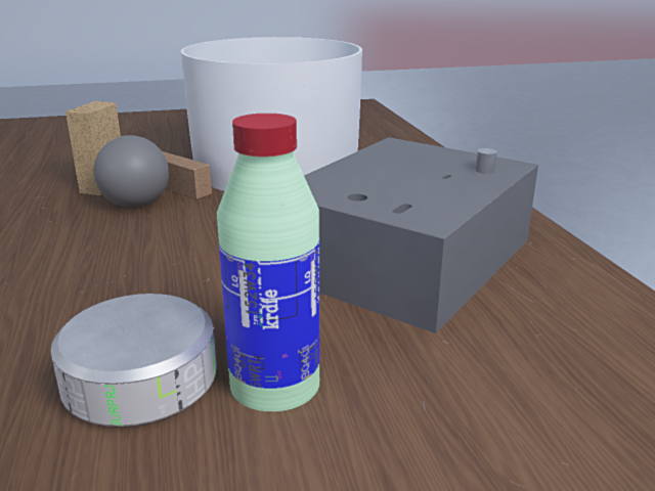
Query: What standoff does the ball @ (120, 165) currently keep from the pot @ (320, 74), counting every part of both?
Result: 4.7 cm.
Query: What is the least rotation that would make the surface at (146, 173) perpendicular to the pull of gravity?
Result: 78 deg.
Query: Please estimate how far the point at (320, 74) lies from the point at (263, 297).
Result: 33.8 cm.
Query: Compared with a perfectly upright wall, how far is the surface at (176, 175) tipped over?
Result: 0 deg.
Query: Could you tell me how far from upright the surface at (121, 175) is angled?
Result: 13 deg.
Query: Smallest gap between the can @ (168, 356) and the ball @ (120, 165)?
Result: 20.4 cm.
